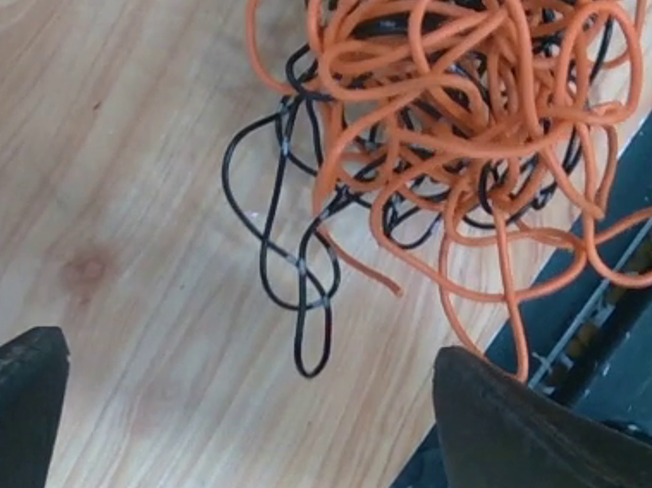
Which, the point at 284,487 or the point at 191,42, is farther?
the point at 284,487

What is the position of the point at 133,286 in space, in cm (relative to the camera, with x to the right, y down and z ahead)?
(-5.0, 1.1, 18.7)

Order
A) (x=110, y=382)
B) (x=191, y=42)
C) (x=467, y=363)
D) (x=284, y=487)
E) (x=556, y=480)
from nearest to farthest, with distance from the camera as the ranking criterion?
(x=556, y=480) < (x=467, y=363) < (x=191, y=42) < (x=110, y=382) < (x=284, y=487)

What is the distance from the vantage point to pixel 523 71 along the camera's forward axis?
0.466ft

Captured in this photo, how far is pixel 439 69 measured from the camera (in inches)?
5.39

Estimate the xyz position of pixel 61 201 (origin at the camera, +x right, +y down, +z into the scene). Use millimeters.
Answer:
(-64, -10, 174)

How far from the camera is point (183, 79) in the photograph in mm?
170

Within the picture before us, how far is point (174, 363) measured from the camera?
19.9 centimetres

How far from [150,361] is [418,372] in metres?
0.079

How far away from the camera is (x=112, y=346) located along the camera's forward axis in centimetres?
19.2

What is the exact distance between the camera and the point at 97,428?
201 mm

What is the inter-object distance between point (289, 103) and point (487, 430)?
9.8 centimetres

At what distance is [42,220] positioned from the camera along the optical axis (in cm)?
17.4

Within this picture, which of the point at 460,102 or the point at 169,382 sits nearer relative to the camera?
the point at 460,102

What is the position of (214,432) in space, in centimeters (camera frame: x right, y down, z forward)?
(-3.3, 5.4, 21.1)

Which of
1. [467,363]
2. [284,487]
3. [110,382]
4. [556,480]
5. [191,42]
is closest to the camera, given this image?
[556,480]

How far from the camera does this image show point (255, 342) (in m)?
0.203

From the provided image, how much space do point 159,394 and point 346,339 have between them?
55 millimetres

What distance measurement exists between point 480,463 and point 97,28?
0.119 metres

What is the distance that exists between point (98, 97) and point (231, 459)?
4.43 inches

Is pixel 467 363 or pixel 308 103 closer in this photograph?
pixel 467 363

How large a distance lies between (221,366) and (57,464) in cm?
5.5

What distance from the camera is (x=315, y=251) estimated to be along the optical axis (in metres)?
0.197
